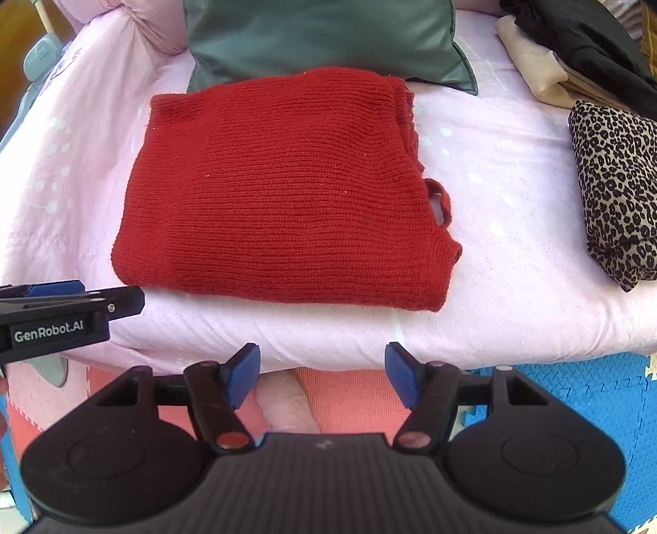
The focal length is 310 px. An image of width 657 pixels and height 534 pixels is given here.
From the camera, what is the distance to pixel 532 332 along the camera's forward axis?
23.9 cm

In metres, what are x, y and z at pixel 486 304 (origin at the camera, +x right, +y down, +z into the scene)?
(0.143, 0.033, 0.252)

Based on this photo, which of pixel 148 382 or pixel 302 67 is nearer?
pixel 148 382

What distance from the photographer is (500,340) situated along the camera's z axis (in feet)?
0.796

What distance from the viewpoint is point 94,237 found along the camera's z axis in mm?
344

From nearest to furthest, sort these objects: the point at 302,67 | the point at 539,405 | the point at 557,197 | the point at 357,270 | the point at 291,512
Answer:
1. the point at 291,512
2. the point at 539,405
3. the point at 357,270
4. the point at 557,197
5. the point at 302,67

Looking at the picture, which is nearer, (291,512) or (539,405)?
(291,512)

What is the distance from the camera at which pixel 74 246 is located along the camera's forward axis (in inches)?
12.37

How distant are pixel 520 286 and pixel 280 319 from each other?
8.85 inches

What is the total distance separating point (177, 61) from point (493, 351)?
0.648m

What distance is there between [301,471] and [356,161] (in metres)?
0.232

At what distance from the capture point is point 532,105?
29.4 centimetres

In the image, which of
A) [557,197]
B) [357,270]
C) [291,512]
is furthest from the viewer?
[557,197]

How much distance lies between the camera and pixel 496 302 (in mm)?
250

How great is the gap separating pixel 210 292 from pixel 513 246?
0.943ft

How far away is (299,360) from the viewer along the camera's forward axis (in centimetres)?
27.6

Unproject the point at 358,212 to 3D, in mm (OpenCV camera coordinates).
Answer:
(22, -40, 225)

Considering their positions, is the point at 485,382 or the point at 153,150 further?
the point at 153,150

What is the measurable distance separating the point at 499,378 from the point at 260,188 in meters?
0.212

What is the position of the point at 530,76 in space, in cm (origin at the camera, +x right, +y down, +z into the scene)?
(26.1, -24.9, 27.7)

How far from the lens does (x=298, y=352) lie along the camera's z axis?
27.1 cm

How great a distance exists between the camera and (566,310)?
0.234 metres

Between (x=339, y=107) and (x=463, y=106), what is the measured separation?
172 millimetres
